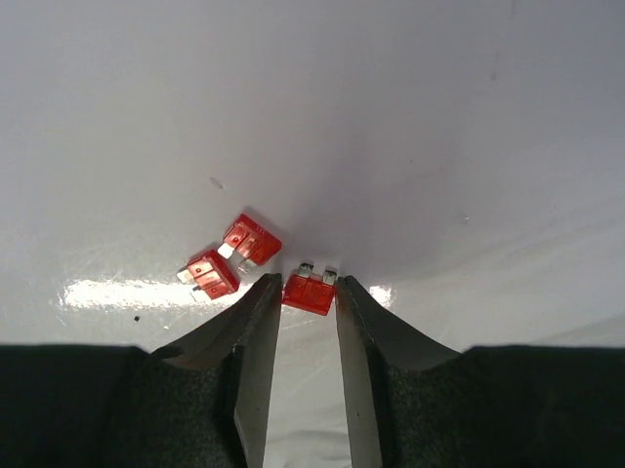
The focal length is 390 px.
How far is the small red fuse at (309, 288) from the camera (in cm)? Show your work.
Actual span: about 1.4 cm
Endpoints: (304, 309), (314, 274)
Apparent span = sqrt((314 - 304)^2 + (309 - 274)^2) = 36 px
Distance from the camera = focal length * actual span / apparent span = 390 * 1.4 / 36 = 15.2 cm
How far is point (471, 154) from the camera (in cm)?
13.2
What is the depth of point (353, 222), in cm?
14.2
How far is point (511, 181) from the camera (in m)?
0.136
